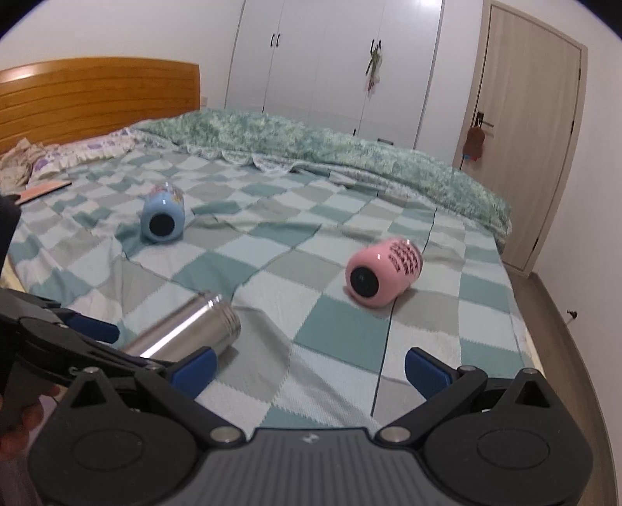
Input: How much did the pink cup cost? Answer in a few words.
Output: Can't tell from the photo.
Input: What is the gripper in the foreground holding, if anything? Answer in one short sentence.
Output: The gripper in the foreground is open and isn't holding anything.
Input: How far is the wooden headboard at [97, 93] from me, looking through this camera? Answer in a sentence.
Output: I'd estimate 1046mm.
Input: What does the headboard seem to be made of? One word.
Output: Wood
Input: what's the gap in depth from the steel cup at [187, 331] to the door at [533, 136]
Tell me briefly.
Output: Around 1185mm, I think.
